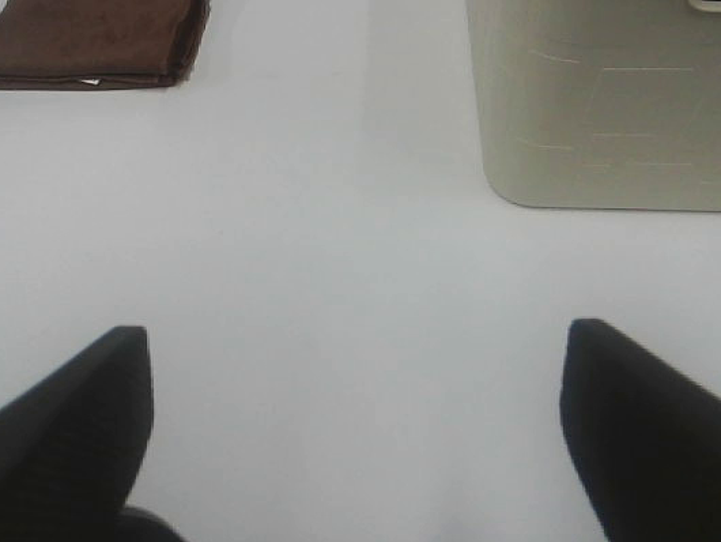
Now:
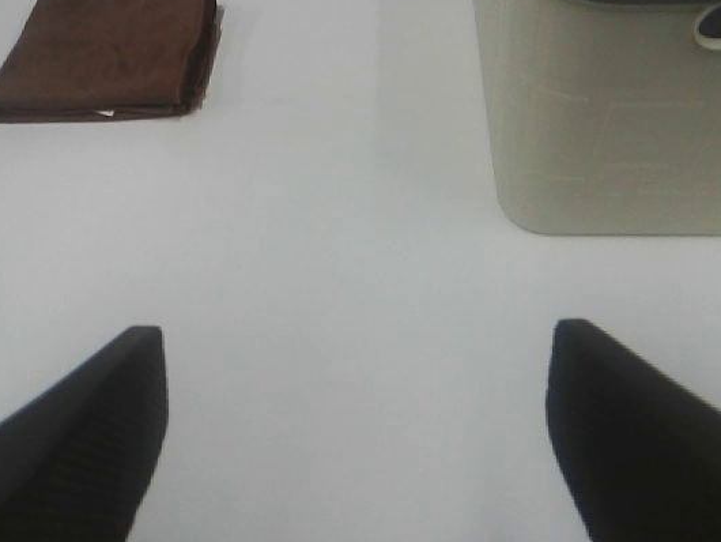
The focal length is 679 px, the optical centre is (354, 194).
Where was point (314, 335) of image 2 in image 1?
[298, 302]
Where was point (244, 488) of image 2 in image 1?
[222, 451]
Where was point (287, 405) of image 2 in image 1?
[269, 370]
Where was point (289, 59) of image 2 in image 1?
[278, 36]
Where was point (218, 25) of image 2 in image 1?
[207, 1]
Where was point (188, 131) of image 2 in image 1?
[174, 103]
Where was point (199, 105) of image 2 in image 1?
[186, 77]
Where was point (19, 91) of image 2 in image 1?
[2, 58]
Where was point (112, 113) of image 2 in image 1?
[97, 82]
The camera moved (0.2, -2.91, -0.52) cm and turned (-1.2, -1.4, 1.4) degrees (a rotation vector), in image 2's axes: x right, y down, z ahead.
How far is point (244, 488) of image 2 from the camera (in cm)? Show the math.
Match in image 1: (222, 451)
Lens distortion: small
With the camera's turn undone = (222, 451) rotated by (1.2, 1.4, -1.4) degrees = (246, 437)
Shift in y = 437 − 488 = -51 px
Pixels from centre = 437 − 194 = 243 px
Depth = (focal length × move down − pixels from centre × move ahead) ÷ shift = (679 × (-2.91) − 243 × (-0.52)) ÷ (-51) = (-1975.89 − (-126.36)) ÷ (-51) = -1849.53 ÷ (-51) = 36.3 cm
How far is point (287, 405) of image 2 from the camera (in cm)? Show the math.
Match in image 1: (269, 370)
Lens distortion: small
With the camera's turn undone = (269, 370) rotated by (1.2, 1.4, -1.4) degrees = (290, 356)
Shift in y = 356 − 405 = -49 px
Pixels from centre = 356 − 194 = 162 px
Depth = (focal length × move down − pixels from centre × move ahead) ÷ shift = (679 × (-2.91) − 162 × (-0.52)) ÷ (-49) = (-1975.89 − (-84.24)) ÷ (-49) = -1891.65 ÷ (-49) = 38.6 cm
